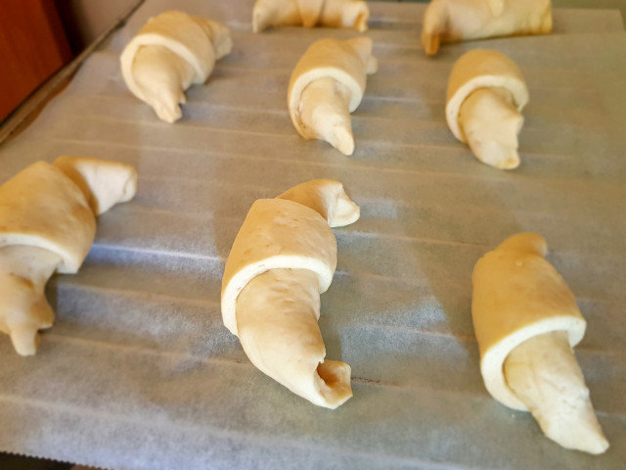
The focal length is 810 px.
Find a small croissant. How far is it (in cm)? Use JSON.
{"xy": [330, 89], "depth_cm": 48.5}
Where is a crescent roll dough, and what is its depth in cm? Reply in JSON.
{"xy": [289, 287], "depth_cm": 37.9}
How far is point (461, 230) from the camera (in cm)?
43.7
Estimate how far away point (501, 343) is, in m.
0.358
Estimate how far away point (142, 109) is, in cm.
53.0
